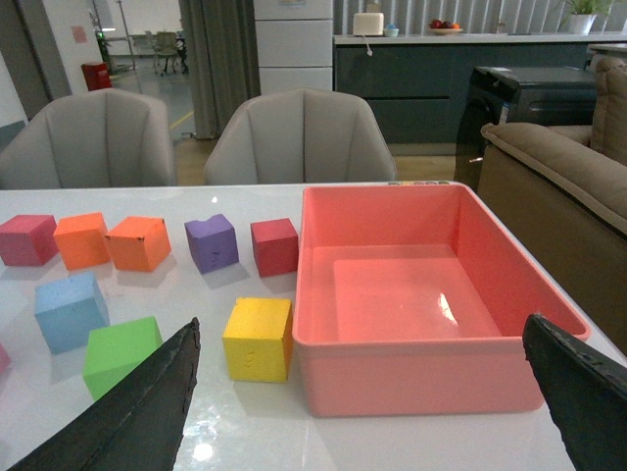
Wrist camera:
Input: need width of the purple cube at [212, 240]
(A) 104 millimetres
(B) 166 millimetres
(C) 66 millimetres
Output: (C)
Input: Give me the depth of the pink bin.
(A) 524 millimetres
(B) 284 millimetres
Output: (A)
